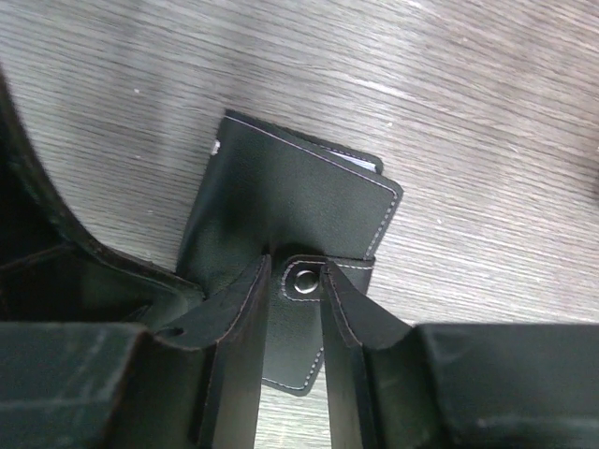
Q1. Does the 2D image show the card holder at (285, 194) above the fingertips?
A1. Yes

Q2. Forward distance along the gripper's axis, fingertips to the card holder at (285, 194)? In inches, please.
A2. 0.9 in

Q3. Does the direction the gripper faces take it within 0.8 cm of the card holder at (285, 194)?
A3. No

